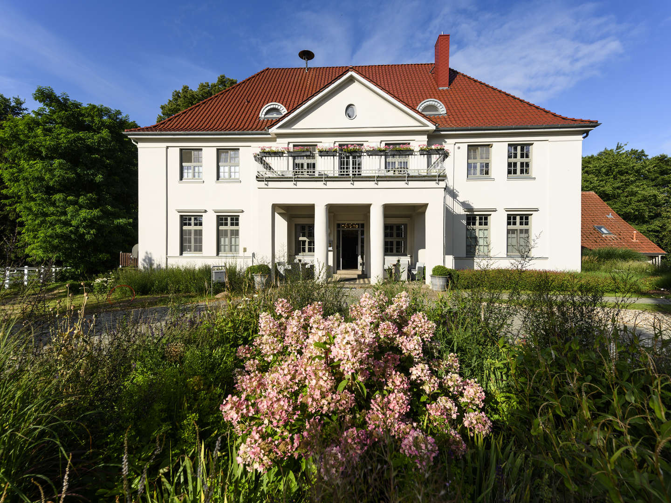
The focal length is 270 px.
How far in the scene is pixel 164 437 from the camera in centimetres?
206

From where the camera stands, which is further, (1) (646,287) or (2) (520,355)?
(1) (646,287)

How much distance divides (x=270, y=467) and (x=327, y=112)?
14.4 metres

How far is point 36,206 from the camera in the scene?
591 inches

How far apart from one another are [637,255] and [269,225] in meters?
18.6

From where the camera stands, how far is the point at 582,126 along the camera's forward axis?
13.1m

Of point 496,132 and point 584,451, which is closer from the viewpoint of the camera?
point 584,451

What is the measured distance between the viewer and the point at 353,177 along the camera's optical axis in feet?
38.5

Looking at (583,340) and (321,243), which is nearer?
(583,340)

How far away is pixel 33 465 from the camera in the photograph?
1695mm

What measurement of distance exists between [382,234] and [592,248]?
13.3 m

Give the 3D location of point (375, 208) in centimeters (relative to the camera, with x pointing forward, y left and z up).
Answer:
(1177, -171, 183)

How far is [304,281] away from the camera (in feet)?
17.8

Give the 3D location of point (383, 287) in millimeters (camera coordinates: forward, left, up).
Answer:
(4500, -792, -593)

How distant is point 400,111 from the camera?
13.4 meters

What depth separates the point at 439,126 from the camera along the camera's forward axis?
1370 cm

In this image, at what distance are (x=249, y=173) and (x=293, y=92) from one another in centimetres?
626

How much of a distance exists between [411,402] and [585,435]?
116cm

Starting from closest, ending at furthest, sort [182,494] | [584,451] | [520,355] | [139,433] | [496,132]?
[584,451], [182,494], [139,433], [520,355], [496,132]

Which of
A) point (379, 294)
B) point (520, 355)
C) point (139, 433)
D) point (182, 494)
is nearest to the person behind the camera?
point (182, 494)

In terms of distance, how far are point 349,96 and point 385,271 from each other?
882 cm

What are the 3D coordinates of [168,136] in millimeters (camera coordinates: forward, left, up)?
(14156, 8634, 5961)

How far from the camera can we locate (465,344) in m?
3.08
